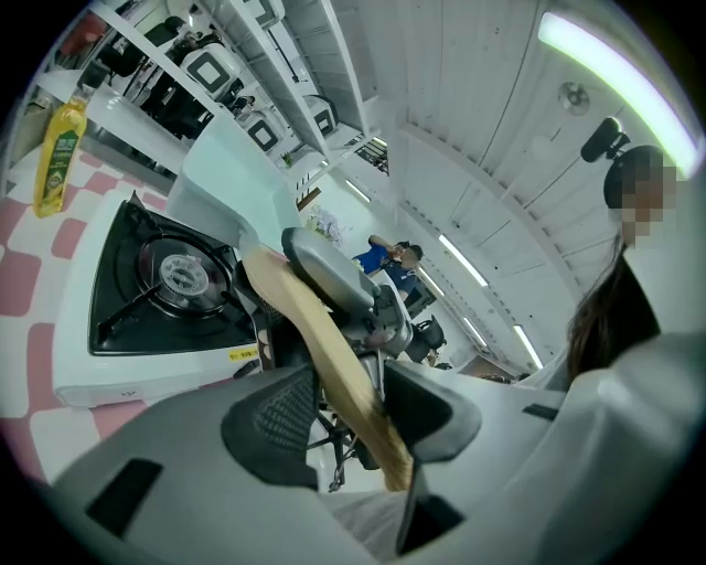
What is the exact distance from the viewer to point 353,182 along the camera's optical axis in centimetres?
478.6

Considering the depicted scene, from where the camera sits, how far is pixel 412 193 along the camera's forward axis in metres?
3.20

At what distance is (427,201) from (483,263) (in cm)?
165.1

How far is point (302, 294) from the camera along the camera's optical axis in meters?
0.09

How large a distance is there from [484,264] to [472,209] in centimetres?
123.6

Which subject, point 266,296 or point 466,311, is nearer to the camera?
point 266,296

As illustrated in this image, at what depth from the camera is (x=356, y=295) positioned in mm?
105

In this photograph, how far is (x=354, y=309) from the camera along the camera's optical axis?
113mm

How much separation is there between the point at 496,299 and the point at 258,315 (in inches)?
174.74

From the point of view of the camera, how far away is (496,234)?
1989 mm

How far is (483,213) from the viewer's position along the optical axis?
195.9 centimetres

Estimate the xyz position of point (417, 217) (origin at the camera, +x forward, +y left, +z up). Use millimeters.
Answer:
(3547, -1506, 1495)

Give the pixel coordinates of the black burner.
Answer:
(177, 272)

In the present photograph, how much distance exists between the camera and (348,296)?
0.10 metres

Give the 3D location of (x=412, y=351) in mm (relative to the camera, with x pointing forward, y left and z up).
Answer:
(1047, -406, -467)

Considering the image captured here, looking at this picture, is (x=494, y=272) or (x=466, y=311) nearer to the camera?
(x=494, y=272)

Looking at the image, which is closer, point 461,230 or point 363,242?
point 461,230

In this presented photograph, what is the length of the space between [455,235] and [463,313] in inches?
110.93
